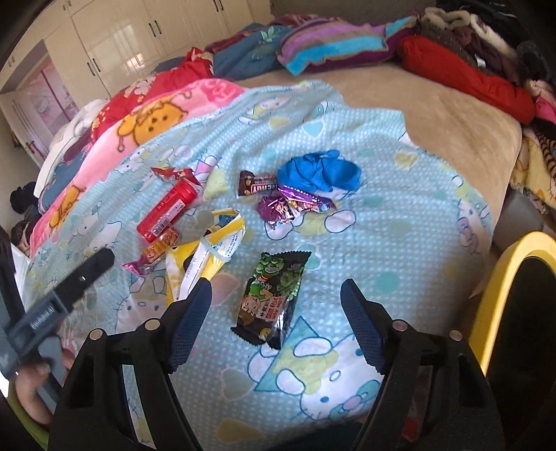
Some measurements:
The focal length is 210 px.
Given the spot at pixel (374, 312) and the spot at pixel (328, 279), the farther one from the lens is the spot at pixel (328, 279).
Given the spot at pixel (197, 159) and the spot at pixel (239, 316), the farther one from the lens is the spot at pixel (197, 159).
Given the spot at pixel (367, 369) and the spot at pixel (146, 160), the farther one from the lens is the spot at pixel (146, 160).
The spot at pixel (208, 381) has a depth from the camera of 13.8 cm.
